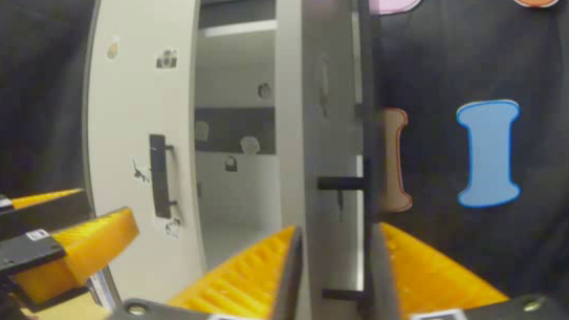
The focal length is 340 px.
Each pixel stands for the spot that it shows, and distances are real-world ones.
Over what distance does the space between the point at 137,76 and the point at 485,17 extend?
33.72 inches

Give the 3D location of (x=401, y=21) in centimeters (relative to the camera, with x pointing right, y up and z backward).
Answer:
(32.1, 42.5, -80.3)

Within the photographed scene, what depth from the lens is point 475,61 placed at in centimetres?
73.8

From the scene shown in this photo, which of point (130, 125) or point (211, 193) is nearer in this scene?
point (130, 125)

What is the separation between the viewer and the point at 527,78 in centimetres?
68.2

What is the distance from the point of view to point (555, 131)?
0.67 meters

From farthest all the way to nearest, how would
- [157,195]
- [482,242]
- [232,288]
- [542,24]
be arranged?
[482,242], [542,24], [157,195], [232,288]

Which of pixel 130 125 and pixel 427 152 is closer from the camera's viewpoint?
pixel 130 125

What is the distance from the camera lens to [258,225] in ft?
2.91

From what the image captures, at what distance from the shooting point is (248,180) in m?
0.88

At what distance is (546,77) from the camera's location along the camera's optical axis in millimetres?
654

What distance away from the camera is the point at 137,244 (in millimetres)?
592

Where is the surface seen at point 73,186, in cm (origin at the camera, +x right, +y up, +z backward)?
(-77.7, -15.7, -106.6)

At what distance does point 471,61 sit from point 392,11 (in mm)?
272

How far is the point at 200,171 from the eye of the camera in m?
0.93

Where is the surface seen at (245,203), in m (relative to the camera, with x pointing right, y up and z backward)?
(-0.104, -0.133, -0.889)

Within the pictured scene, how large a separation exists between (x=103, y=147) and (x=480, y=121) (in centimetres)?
88.3

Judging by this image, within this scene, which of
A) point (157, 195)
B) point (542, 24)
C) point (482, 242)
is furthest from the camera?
point (482, 242)

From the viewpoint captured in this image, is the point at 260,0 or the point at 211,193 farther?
the point at 211,193

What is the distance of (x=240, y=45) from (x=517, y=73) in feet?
2.30

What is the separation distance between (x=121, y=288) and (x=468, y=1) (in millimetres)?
1192

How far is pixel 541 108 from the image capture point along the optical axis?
0.68 m
